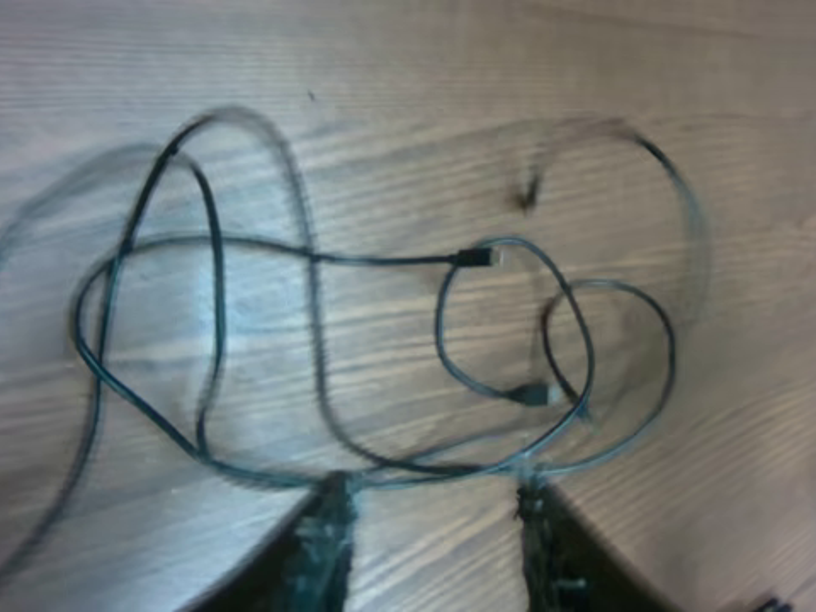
gripper pushed 50 centimeters where it points... still short of the small plug at pixel 536,393? (yes/no)
Answer:
No
Does the small plug at pixel 536,393 lie left or right of the jaws?
Answer:
right
